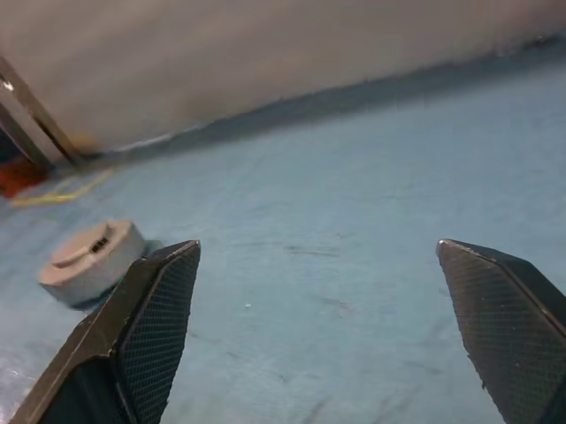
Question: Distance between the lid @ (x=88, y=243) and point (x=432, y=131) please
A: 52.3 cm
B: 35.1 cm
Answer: B

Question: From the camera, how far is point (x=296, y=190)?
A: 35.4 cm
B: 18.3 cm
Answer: A

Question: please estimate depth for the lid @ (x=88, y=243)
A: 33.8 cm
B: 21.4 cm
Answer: A

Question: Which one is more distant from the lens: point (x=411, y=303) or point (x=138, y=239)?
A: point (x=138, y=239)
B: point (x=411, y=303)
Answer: A

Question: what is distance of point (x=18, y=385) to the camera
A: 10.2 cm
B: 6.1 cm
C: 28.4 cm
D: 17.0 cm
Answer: C

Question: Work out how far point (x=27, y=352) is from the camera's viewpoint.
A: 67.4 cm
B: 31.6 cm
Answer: B

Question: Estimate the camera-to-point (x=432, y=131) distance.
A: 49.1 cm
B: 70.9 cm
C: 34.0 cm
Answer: C

